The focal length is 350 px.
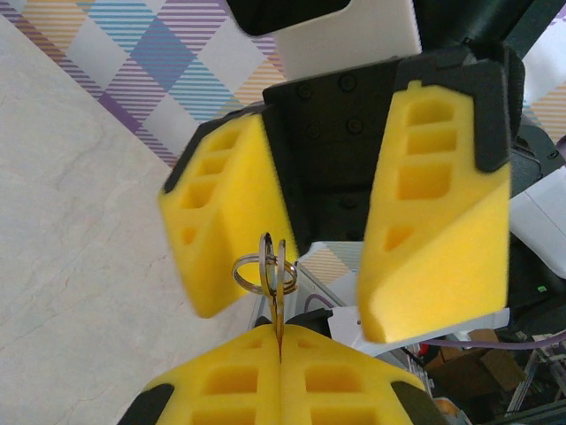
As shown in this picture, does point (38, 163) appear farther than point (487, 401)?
No

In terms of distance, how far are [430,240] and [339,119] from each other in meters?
0.07

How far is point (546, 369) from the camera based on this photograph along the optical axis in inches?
115.82

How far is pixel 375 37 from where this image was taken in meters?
0.11

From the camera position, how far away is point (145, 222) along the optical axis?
518mm

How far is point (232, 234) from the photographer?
9.5cm

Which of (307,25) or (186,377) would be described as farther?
(307,25)

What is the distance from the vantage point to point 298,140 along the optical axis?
0.438ft

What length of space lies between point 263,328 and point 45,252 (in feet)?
1.28

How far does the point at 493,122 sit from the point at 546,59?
2.065 feet

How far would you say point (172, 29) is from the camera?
1.908ft

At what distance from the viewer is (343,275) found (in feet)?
2.57

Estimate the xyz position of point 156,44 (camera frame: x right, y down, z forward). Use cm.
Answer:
(-21.0, -29.3, 59.8)

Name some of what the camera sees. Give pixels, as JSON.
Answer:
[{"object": "wire key ring", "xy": [263, 271]}]

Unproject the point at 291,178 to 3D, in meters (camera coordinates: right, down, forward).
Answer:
(0.005, -0.014, 0.135)

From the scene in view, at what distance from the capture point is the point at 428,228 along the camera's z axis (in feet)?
0.20

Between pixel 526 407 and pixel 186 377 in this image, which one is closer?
pixel 186 377
